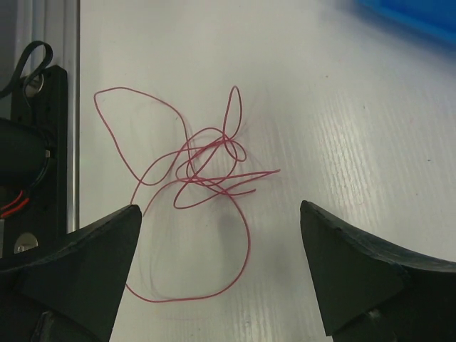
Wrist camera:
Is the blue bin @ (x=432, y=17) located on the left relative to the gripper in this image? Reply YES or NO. NO.
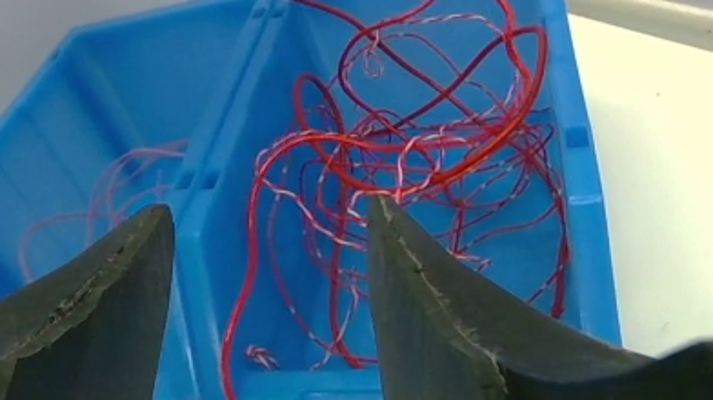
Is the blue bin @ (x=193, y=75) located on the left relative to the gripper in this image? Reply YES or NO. YES.
